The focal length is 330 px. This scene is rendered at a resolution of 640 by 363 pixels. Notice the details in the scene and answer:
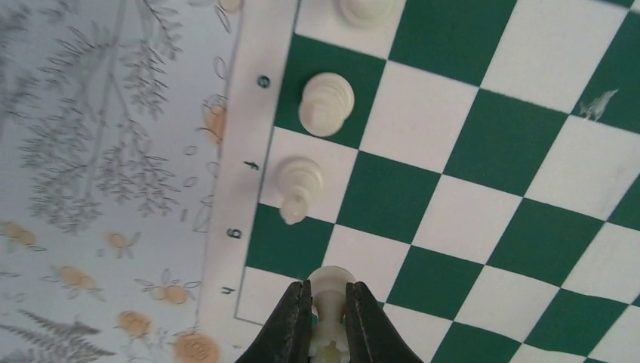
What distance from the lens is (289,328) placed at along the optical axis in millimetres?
65

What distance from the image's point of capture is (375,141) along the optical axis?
0.446 ft

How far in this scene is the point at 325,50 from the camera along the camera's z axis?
12.4 centimetres

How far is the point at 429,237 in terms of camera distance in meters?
0.151

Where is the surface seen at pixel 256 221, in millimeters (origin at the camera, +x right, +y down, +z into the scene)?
(-31, 20, 156)

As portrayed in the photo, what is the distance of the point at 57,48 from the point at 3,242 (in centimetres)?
11.7

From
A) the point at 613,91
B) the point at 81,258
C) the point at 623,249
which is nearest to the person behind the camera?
the point at 613,91

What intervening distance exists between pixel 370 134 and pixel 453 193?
0.148 feet

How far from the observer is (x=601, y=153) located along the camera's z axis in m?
0.130

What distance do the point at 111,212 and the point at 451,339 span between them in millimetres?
189

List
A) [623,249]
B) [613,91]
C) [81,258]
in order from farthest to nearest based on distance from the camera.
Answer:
1. [81,258]
2. [623,249]
3. [613,91]

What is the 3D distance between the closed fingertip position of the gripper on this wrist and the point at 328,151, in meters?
0.065

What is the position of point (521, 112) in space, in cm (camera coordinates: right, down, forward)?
(7.8, -2.7, 12.7)

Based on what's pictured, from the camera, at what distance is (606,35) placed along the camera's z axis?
114mm

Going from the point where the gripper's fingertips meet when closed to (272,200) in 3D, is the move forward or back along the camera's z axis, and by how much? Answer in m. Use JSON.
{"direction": "forward", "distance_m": 0.056}

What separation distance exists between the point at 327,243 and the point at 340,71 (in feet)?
0.257

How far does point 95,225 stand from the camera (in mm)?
167

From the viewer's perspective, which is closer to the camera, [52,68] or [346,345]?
[346,345]

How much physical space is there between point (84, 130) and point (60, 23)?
44mm

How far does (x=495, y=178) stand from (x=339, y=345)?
98 mm

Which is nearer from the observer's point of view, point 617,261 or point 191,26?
point 191,26

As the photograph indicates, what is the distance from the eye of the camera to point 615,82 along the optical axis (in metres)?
0.120

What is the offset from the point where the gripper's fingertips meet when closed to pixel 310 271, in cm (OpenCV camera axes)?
(-0.7, 1.1, 6.9)

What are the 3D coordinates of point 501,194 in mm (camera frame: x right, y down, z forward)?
(78, 6, 140)

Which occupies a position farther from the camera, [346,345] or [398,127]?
[398,127]

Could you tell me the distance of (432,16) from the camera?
11.7cm

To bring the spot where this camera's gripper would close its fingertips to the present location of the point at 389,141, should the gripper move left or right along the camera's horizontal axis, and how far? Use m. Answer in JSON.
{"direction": "right", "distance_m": 0.026}
